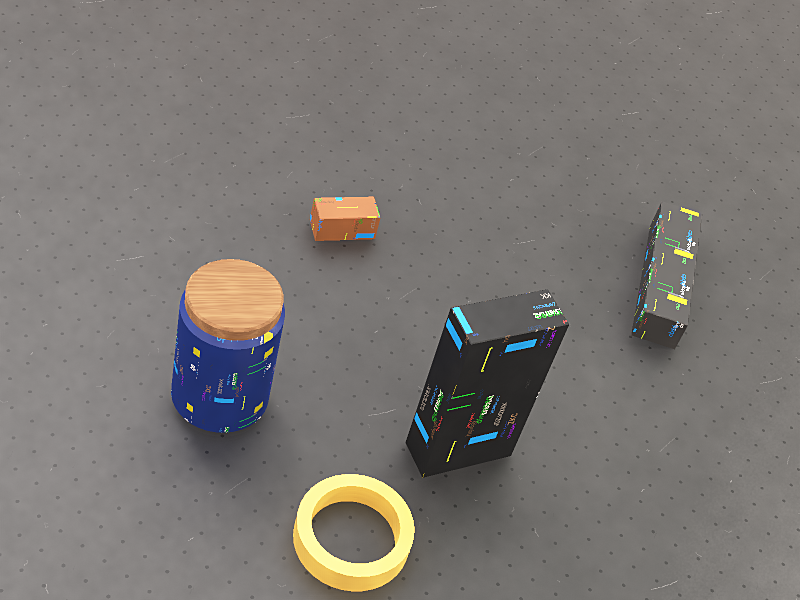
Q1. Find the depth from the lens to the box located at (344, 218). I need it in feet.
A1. approximately 4.3 ft

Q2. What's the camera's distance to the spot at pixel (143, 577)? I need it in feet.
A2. approximately 3.4 ft

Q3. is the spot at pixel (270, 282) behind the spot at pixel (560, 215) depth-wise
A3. no

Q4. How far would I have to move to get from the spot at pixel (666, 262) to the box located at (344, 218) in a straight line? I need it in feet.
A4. approximately 1.1 ft

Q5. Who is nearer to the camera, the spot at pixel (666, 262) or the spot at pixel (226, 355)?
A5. the spot at pixel (226, 355)

